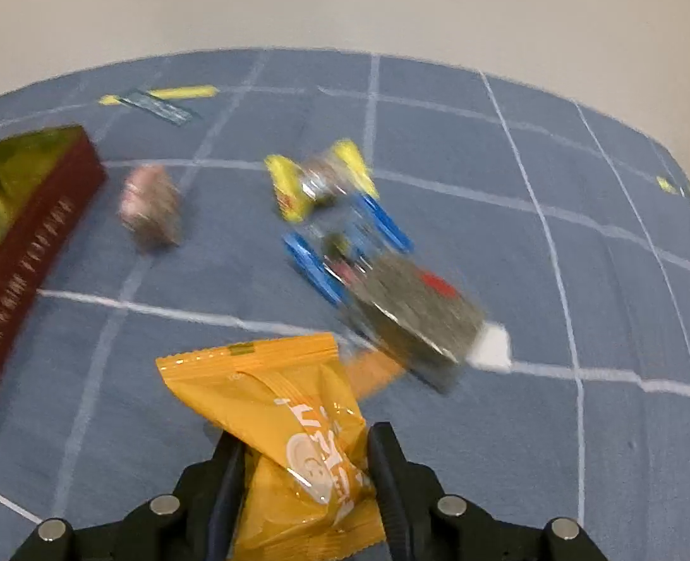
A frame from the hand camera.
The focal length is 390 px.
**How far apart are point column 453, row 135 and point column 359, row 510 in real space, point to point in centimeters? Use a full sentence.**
Going straight from point column 453, row 135 to point column 359, row 510 covers 29.2 cm.

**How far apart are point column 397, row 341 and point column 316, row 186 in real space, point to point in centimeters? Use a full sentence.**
Going straight from point column 397, row 341 to point column 316, row 186 covers 10.4 cm.

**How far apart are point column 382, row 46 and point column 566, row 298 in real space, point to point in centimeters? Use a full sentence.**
Going straight from point column 382, row 46 to point column 566, row 298 covers 35.0 cm.

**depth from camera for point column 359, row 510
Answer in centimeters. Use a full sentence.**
Seen from the camera, point column 359, row 510 lies at a depth of 9.3 cm.

